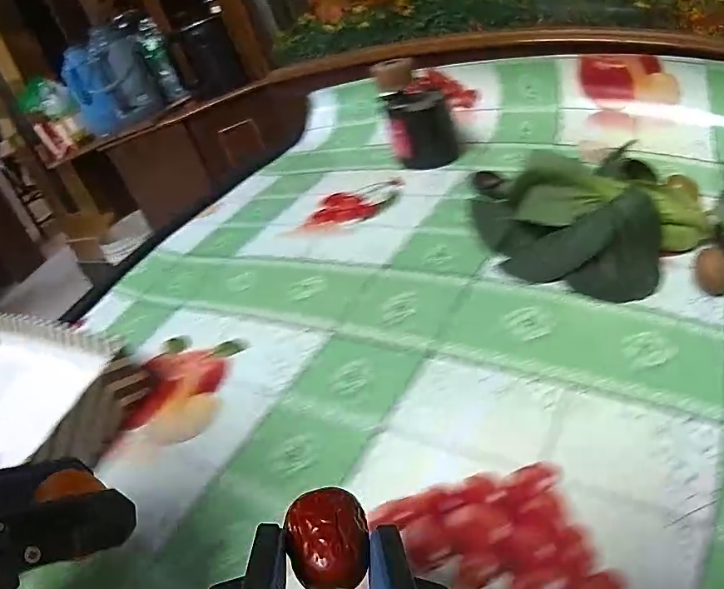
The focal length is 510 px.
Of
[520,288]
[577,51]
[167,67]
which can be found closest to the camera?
[520,288]

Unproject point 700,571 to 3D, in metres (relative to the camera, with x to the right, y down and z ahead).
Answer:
(0.113, 0.079, 0.121)

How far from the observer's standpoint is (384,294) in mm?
287

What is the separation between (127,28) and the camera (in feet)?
4.57

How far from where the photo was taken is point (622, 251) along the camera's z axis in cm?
24.6

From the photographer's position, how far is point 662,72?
0.35m

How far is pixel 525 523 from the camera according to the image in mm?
156

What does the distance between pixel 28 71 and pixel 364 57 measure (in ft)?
4.57

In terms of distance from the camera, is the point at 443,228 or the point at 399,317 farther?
the point at 443,228

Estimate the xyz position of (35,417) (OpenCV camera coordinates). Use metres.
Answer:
(-0.213, 0.071, 0.279)

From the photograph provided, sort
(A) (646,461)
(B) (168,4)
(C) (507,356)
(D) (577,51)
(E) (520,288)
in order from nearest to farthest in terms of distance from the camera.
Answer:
(A) (646,461)
(C) (507,356)
(E) (520,288)
(D) (577,51)
(B) (168,4)

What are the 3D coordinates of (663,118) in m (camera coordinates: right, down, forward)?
(0.252, -0.162, 0.364)

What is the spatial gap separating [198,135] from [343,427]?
135.3 centimetres

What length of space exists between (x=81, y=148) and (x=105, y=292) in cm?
155.2

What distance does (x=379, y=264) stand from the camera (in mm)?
313

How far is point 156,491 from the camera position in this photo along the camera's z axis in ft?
0.69

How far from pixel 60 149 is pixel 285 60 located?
1014mm

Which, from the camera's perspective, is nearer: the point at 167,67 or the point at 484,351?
the point at 484,351

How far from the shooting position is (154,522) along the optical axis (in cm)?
19.6

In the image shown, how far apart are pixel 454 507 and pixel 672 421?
0.09m

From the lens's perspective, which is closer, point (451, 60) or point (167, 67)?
point (451, 60)

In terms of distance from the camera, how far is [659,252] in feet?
0.82

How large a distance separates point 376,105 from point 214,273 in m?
0.28
